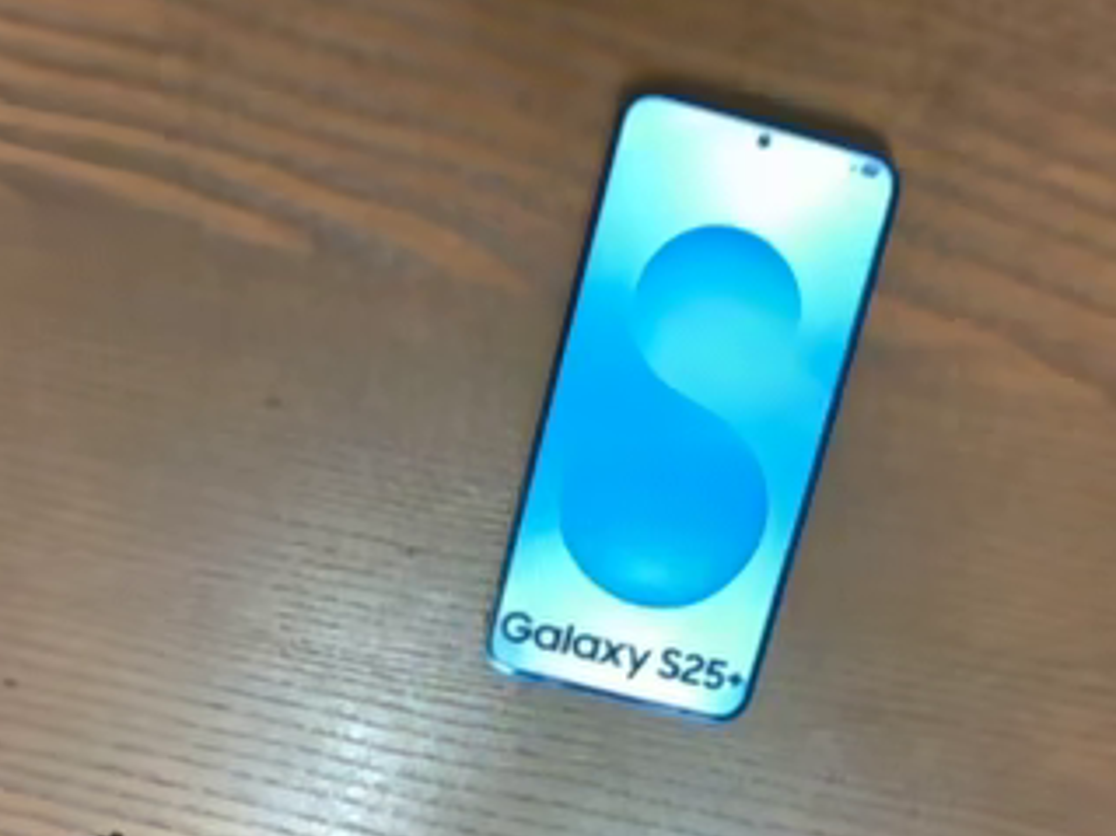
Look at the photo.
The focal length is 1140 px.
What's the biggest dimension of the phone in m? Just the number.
0.156
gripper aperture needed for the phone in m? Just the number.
0.074
